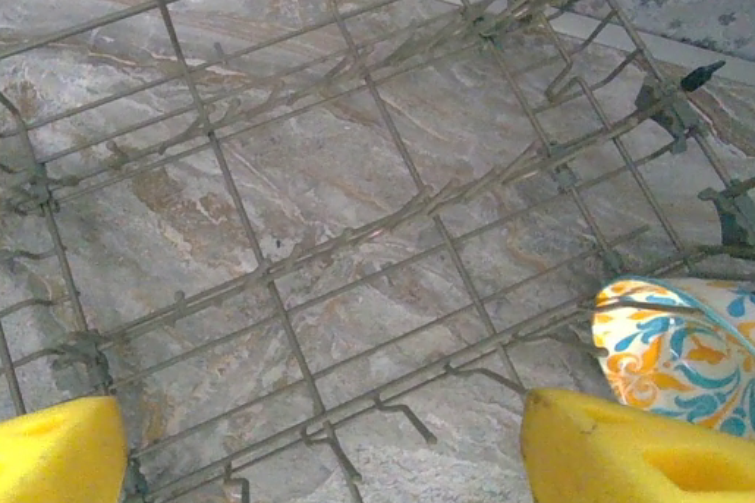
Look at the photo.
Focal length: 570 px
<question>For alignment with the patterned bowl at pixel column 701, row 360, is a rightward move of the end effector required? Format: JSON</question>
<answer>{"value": true}</answer>
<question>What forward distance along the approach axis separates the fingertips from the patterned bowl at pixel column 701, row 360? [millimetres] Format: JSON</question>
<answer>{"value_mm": 178}</answer>
